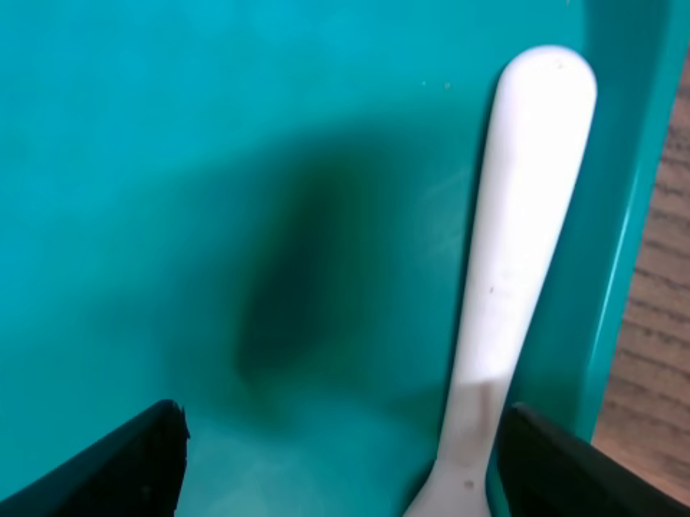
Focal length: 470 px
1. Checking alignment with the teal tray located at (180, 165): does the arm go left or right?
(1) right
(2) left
2
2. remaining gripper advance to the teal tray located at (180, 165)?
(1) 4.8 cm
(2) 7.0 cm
1
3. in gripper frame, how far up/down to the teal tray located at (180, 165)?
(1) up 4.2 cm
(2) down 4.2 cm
1
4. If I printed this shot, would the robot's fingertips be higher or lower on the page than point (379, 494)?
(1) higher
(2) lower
1
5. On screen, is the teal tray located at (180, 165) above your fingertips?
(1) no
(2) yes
2
